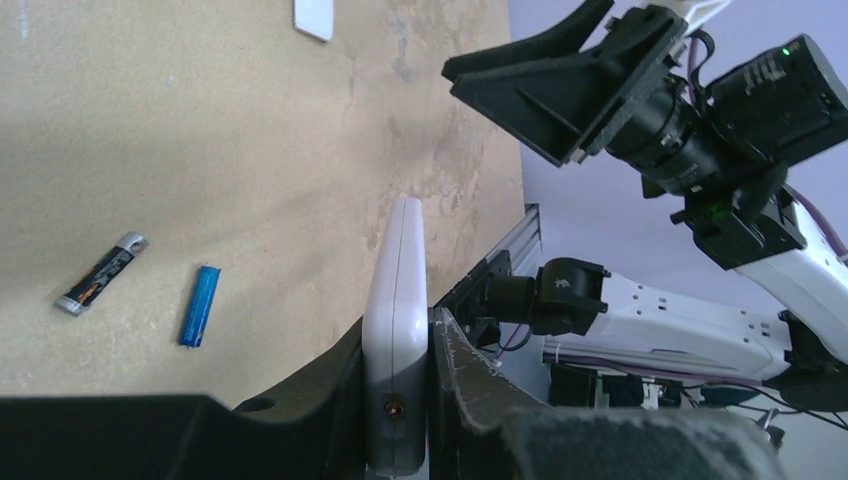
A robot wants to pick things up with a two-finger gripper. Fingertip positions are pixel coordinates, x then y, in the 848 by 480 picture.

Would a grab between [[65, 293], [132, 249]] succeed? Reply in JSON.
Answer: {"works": false, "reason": "too_narrow"}

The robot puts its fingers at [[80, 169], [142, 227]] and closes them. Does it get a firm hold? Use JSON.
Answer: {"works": false, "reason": "slips"}

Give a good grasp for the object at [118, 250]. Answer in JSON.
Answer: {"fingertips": [[69, 246], [129, 291]]}

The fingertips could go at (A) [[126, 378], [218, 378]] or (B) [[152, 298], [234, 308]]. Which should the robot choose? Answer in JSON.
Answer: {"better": "B", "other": "misses"}

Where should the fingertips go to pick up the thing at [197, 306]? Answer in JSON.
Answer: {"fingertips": [[168, 300], [220, 309]]}

